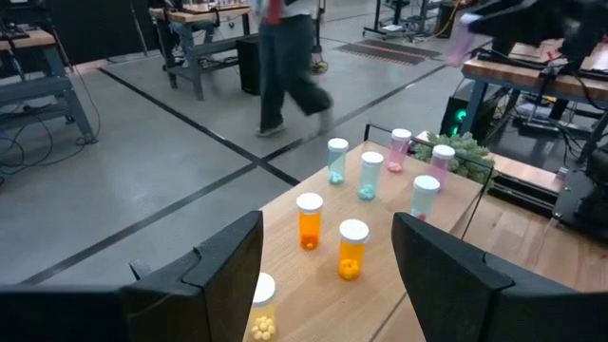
Would a small move of the gripper to the camera's left take it farther from the pink bottle @ column 402, row 134?
(A) no
(B) yes
-> B
If the arm drove the camera straight at either of the yellow bottle @ column 353, row 228 or the pink bottle @ column 402, row 134 at the same speed, which would leave more time to stop before impact?
(A) the yellow bottle
(B) the pink bottle
-> B
Working right-to-left across the frame, which of the cap @ column 309, row 200 and the pink bottle @ column 402, row 134 gets handled last, the cap @ column 309, row 200 or the pink bottle @ column 402, row 134?
(A) the cap
(B) the pink bottle
-> A
Consider two claims. First: the pink bottle @ column 402, row 134 is farther from the lens than the yellow bottle @ column 353, row 228. Second: the yellow bottle @ column 353, row 228 is farther from the lens than the pink bottle @ column 402, row 134. Which one is wrong, the second claim or the first claim?
(A) the second claim
(B) the first claim
-> A
